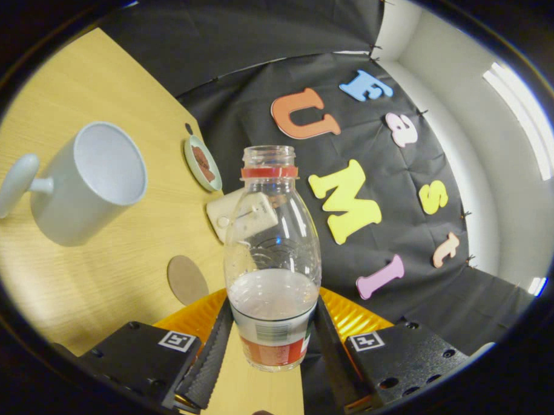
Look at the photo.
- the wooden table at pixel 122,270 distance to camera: 16.5 cm.
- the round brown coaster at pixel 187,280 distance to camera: 27.6 cm.
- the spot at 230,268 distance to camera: 10.2 cm.
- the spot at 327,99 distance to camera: 91.9 cm.
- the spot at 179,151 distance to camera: 49.8 cm.
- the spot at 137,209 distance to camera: 24.9 cm.
